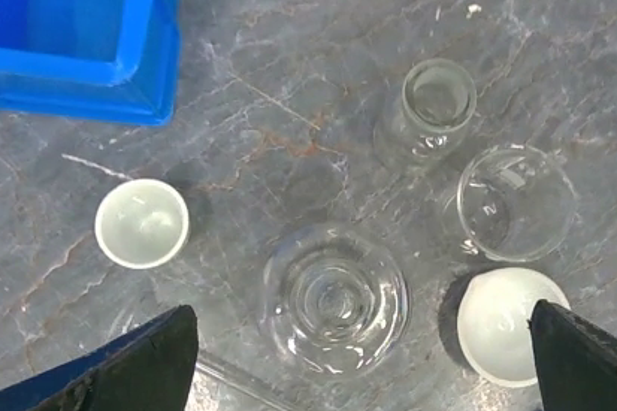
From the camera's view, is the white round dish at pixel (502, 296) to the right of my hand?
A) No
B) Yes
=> B) Yes
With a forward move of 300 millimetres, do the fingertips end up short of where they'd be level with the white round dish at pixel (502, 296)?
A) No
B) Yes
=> A) No
